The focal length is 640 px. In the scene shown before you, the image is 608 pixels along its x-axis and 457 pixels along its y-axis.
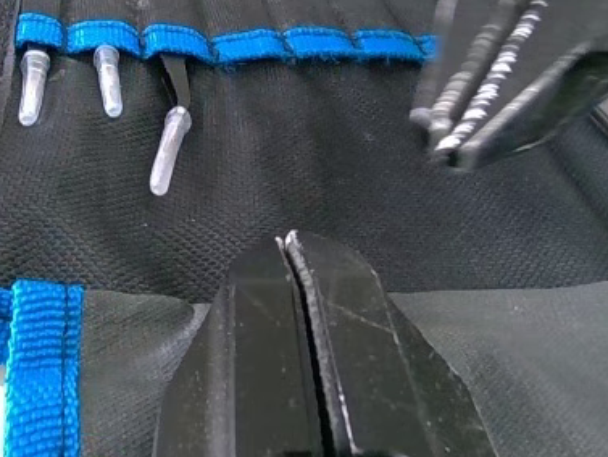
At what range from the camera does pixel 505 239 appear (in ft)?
0.439

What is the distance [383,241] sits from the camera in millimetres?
126

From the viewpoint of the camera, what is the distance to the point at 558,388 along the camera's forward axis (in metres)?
0.106

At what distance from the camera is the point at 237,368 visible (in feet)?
0.209

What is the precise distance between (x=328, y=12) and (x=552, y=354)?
0.106m

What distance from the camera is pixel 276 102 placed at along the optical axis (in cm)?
14.5

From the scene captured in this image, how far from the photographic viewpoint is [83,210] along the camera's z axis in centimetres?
10.5

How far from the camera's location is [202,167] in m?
0.125

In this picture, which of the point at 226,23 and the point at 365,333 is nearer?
the point at 365,333

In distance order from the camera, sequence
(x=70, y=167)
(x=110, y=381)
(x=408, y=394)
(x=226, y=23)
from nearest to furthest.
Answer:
(x=408, y=394)
(x=110, y=381)
(x=70, y=167)
(x=226, y=23)

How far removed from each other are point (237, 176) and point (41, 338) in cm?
5.3

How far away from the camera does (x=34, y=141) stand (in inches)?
4.44

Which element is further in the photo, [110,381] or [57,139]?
[57,139]

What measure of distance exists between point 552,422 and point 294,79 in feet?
0.299

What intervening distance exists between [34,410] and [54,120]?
6.2 centimetres

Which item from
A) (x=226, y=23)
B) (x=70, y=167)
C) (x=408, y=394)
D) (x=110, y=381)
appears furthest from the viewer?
(x=226, y=23)

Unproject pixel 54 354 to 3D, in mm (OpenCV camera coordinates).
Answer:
(-34, 17, 84)

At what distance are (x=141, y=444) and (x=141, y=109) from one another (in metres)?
0.075

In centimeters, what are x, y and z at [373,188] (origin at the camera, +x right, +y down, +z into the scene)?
(1.4, -0.9, 13.5)

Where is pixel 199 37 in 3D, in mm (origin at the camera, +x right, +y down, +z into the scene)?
(-26, -46, 151)

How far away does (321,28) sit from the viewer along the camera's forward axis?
6.47 inches

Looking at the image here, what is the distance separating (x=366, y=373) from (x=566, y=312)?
71mm

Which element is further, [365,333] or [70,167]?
[70,167]
